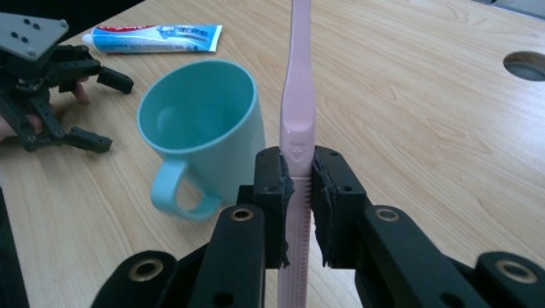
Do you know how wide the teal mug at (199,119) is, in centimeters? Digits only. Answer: 7.4
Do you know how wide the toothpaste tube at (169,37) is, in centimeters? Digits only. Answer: 3.7
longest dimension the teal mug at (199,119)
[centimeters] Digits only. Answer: 11.9
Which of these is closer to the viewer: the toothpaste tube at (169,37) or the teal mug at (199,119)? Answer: teal mug
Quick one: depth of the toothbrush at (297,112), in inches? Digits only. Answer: 3.7
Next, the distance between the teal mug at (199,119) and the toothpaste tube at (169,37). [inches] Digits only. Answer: 8.6
